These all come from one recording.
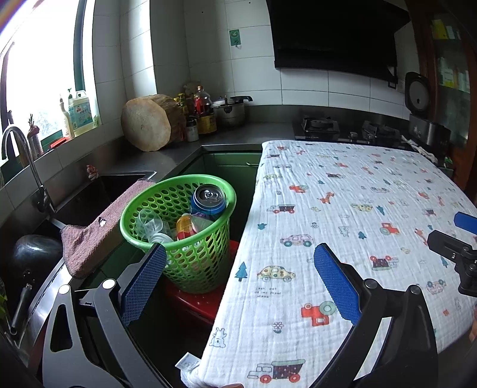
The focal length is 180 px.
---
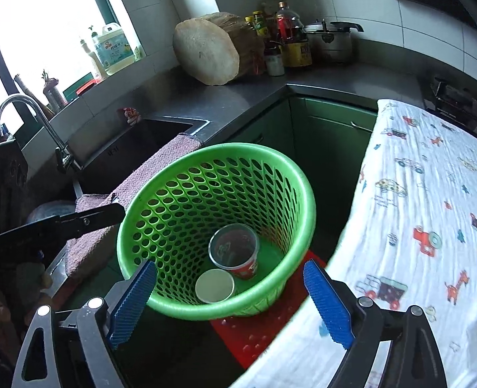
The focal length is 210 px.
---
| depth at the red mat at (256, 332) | 335 millimetres |
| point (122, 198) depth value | 360 millimetres |
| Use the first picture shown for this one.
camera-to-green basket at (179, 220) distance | 444 millimetres |
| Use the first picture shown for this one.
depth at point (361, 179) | 415 millimetres |
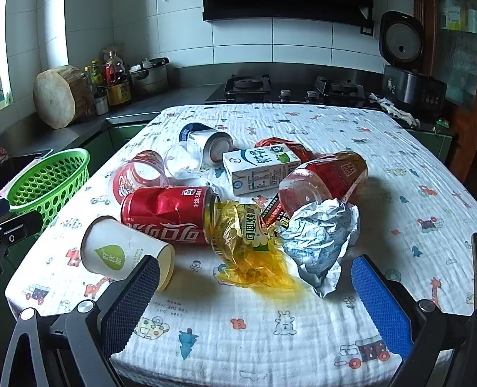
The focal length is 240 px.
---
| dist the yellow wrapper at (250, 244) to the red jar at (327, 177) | 104 millimetres |
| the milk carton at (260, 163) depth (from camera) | 338 millimetres |
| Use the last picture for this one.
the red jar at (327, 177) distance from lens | 231 millimetres |
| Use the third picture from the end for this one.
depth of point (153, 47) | 698 millimetres |
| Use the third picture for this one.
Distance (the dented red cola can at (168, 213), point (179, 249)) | 53 millimetres |
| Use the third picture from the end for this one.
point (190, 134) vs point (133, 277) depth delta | 838 millimetres |
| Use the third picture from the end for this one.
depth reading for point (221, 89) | 1161 millimetres |
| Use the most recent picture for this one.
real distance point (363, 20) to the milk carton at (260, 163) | 1190 millimetres |
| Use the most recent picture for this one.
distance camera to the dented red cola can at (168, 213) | 243 millimetres |
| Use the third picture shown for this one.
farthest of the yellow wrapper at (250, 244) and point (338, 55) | point (338, 55) |
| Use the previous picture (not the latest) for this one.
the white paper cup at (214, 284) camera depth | 331 millimetres |
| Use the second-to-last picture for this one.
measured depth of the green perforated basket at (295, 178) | 250 millimetres |
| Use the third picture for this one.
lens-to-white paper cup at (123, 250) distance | 197 millimetres |
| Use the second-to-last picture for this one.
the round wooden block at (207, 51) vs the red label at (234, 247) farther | the round wooden block |
